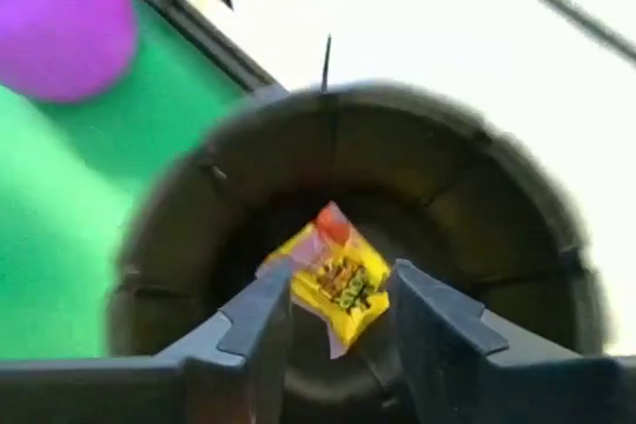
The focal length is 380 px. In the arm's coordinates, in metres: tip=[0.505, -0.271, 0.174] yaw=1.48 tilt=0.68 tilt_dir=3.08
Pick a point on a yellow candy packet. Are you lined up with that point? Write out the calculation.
Yellow candy packet: pixel (336, 289)
Spot straight below the gripper: (329, 311)
Gap right in the picture ≈ 0.005 m
Gap up in the picture ≈ 0.014 m
Picture right, in the arm's axes = (cos(yaw), sin(yaw)) = (cos(1.48), sin(1.48)) = (0.091, 0.996)
Picture up, in the arm's axes = (-sin(yaw), cos(yaw)) = (-0.996, 0.091)
Move = gap right × picture right + gap up × picture up = 0.005 × (0.091, 0.996) + 0.014 × (-0.996, 0.091) = (-0.013, 0.006) m
Target = tip + move = (0.505, -0.271) + (-0.013, 0.006) = (0.492, -0.265) m
Length of the move = √((-0.013)² + 0.006²) = 0.014 m
Lined up (within 0.02 m)? 0.014 < 0.02, so yes
